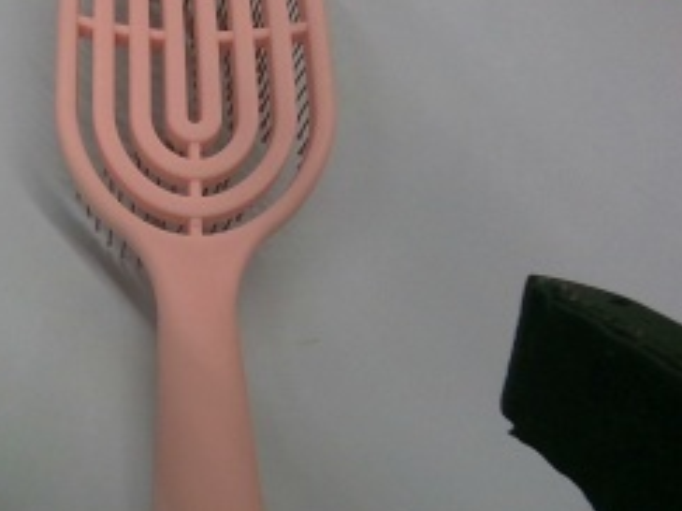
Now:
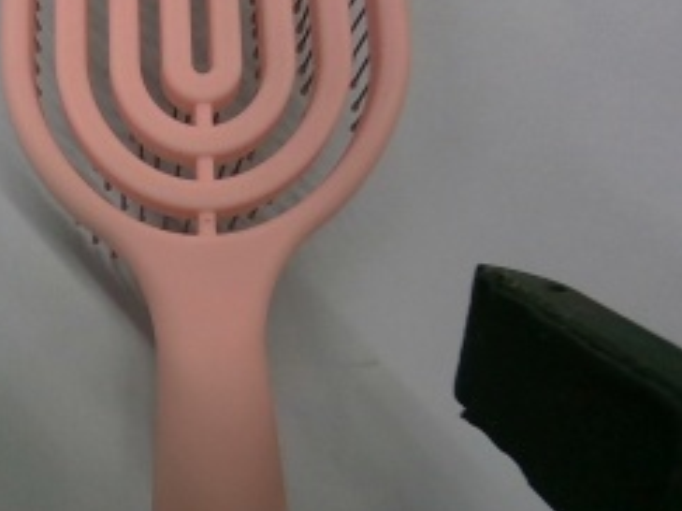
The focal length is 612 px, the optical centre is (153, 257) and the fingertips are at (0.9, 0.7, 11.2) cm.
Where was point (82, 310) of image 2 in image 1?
[98, 298]
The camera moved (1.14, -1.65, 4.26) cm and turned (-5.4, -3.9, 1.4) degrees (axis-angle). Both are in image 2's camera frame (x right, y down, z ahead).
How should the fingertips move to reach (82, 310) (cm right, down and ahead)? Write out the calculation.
Same point in image 1: (98, 298)
Lens distortion: small
Without the rotation = (98, 298) rotated by (5.4, 3.9, -1.4) degrees = (140, 241)
Parallax in y = 241 - 310 = -69 px
Pixels from centre = 241 - 257 = -16 px
Depth = (focal length * move down - pixels from centre * move ahead) / parallax = (612 * (-1.65) - (-16) * 4.26) / (-69) = (-1009.8 - (-68.16)) / (-69) = -941.64 / (-69) = 13.6 cm
Right of the camera = (x - centre x) * depth / focal length = (82 - 153) * 13.6 / 612 = -1.6 cm
Down from the camera = (y - centre y) * depth / focal length = (310 - 257) * 13.6 / 612 = 1.2 cm
Offset = (right, down, depth) - fingertips = (-1.6, 1.2, 13.6) - (0.9, 0.7, 11.2) = (-2.5, 0.5, 2.4) cm
Would closing now pinch that exact spot? no
